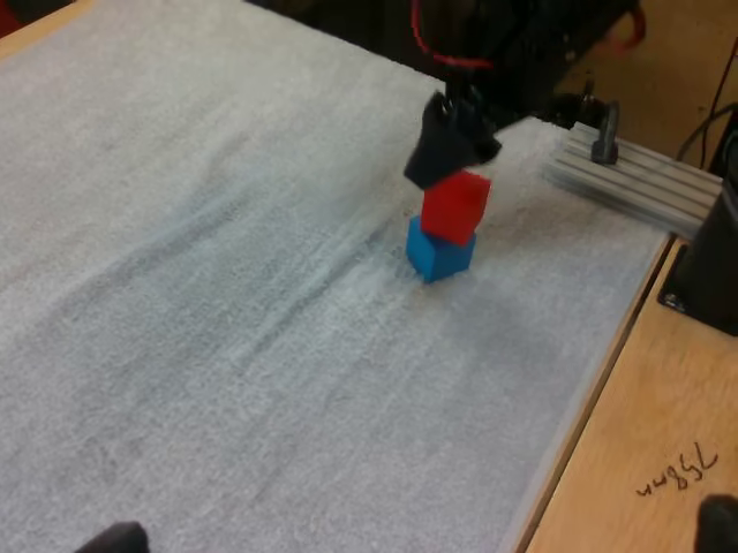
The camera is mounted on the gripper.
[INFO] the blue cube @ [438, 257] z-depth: 22.2 inches
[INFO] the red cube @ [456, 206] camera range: 21.0 inches
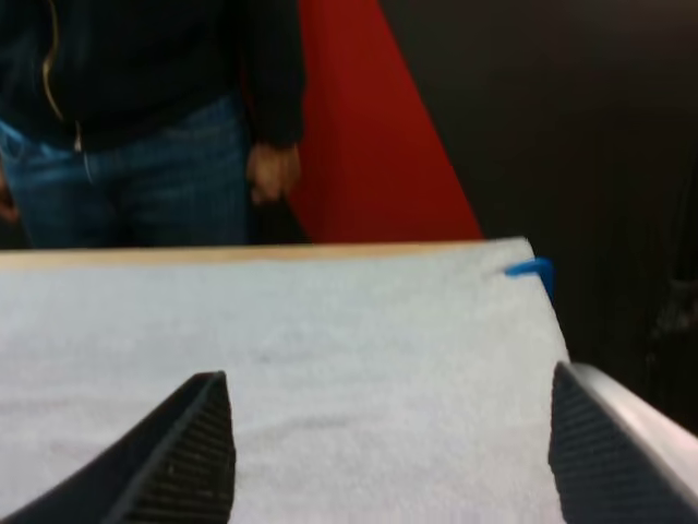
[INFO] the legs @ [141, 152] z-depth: 34.1 inches
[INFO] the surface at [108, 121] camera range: 32.8 inches
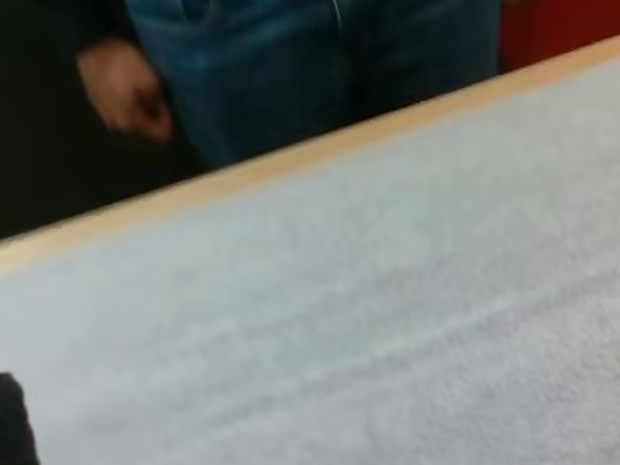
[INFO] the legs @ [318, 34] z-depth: 33.7 inches
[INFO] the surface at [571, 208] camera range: 25.8 inches
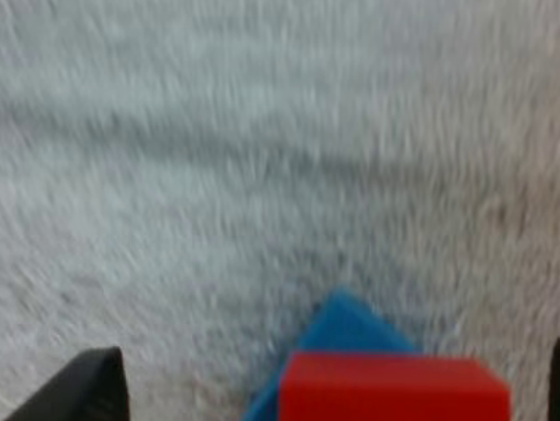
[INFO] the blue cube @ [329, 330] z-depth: 7.2 inches
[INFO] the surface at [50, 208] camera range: 8.9 inches
